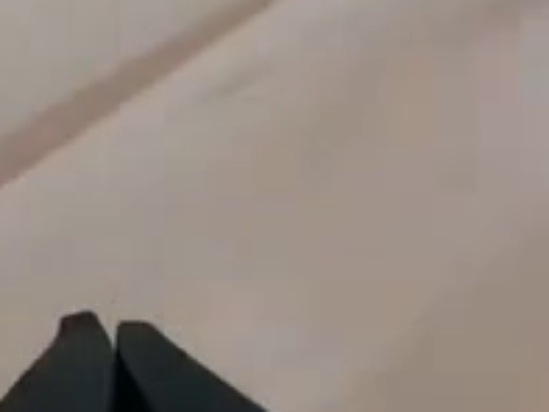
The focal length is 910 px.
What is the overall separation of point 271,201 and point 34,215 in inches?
2.36

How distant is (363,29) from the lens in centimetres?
25.6

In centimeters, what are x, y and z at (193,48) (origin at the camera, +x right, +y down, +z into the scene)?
(-2.1, -4.0, 23.4)

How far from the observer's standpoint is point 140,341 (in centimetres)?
9.6

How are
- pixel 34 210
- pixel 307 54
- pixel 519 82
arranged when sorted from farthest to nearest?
pixel 519 82
pixel 307 54
pixel 34 210

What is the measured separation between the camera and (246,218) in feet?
0.749

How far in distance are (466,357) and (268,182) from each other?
0.066 m

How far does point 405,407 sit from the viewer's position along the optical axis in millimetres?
233

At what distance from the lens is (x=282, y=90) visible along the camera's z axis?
0.241 meters

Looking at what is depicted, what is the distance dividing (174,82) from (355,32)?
0.178 ft

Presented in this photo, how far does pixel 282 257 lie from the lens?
230 millimetres

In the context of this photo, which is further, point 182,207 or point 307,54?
point 307,54

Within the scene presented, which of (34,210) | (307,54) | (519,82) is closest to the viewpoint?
(34,210)

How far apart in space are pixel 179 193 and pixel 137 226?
0.014m

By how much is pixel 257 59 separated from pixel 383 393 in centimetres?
8.9

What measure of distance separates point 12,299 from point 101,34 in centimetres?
7.1

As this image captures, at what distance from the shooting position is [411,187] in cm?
24.9

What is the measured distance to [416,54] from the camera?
26.0 centimetres

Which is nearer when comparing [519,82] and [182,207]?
[182,207]

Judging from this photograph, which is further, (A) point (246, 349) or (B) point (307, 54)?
(B) point (307, 54)

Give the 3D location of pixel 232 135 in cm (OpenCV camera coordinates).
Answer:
(-1.1, -1.8, 23.2)

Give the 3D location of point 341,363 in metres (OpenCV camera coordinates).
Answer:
(0.015, 0.038, 0.229)

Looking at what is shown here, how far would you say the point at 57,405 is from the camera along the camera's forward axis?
0.251 feet
